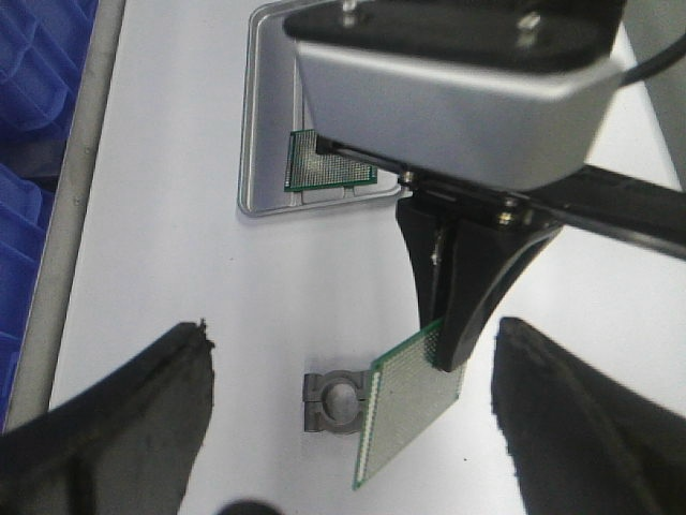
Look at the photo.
Operator: please estimate depth for pixel x=48, y=41
A. 9.1 inches
B. 19.1 inches
Robot: B. 19.1 inches
Operator: Measure the straight-line distance from pixel x=76, y=481 to pixel x=607, y=153.
A. 15.7 inches
B. 32.3 inches
Robot: A. 15.7 inches
Operator: For pixel x=661, y=208 and pixel x=76, y=481, which is farther from the camera?
A. pixel x=661, y=208
B. pixel x=76, y=481
Robot: A. pixel x=661, y=208
Operator: How far does the camera sit from pixel x=359, y=235?
A. 16.2 inches
B. 10.5 inches
Robot: A. 16.2 inches
